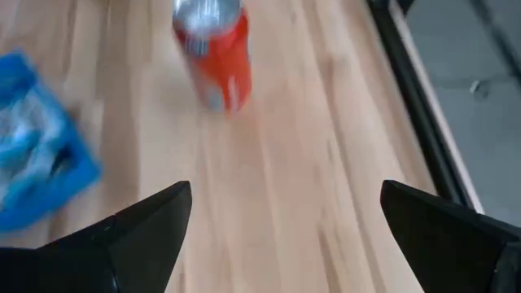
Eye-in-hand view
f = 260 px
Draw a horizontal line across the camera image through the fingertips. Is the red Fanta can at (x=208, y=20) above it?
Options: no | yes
yes
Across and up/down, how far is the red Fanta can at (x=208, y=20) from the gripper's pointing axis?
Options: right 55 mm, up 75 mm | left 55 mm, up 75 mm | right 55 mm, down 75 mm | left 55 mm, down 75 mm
left 55 mm, up 75 mm
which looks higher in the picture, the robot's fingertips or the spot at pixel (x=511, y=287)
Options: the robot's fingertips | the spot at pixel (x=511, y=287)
the robot's fingertips
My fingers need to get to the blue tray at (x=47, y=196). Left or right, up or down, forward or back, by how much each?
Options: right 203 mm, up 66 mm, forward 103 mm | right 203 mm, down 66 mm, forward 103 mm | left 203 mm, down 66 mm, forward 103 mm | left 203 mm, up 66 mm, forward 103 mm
left 203 mm, down 66 mm, forward 103 mm
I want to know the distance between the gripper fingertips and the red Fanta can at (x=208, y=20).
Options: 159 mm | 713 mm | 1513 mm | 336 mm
159 mm
